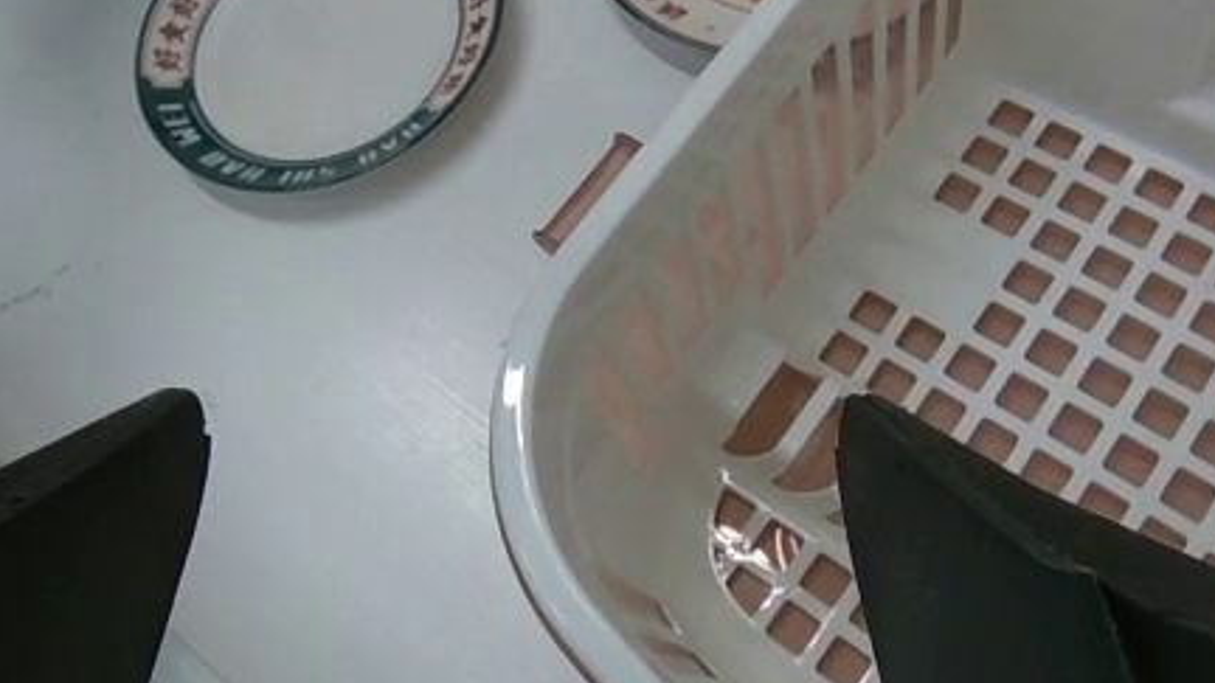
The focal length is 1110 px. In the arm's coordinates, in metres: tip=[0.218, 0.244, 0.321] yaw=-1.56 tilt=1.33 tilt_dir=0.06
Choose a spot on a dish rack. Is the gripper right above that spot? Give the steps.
Dish rack: at (1056, 164)
Where the gripper would land: (719, 668)
Gap right in the picture ~ 0.151 m
Gap up in the picture ~ 0.197 m
Picture right, in the arm's axes = (cos(yaw), sin(yaw)) = (cos(-1.56), sin(-1.56)) = (0.011, -1.000)
Picture up, in the arm's axes = (-sin(yaw), cos(yaw)) = (1.000, 0.011)
Move = gap right * picture right + gap up * picture up = 0.151 * (0.011, -1.000) + 0.197 * (1.000, 0.011) = (0.199, -0.149) m
Goal = tip + move = (0.218, 0.244) + (0.199, -0.149) = (0.417, 0.095) m
Distance to move = sqrt(0.199**2 + (-0.149)**2) = 0.249 m
Lined up (within 0.02 m)? 0.249 >= 0.02, so no
